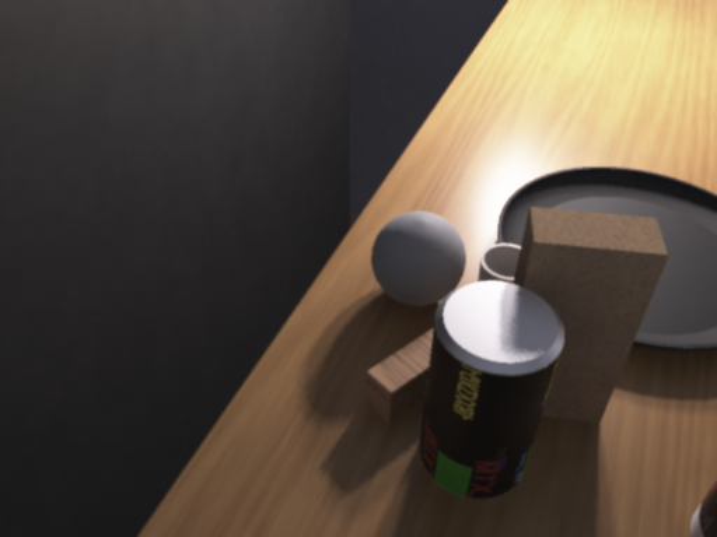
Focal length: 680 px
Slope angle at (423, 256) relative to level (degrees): 47
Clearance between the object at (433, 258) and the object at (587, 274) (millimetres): 59
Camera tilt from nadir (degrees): 49
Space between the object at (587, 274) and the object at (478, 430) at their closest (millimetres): 6
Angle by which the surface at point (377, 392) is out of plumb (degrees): 1
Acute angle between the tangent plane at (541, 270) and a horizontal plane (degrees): 90
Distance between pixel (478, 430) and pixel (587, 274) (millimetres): 102
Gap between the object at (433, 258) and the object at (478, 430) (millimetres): 82
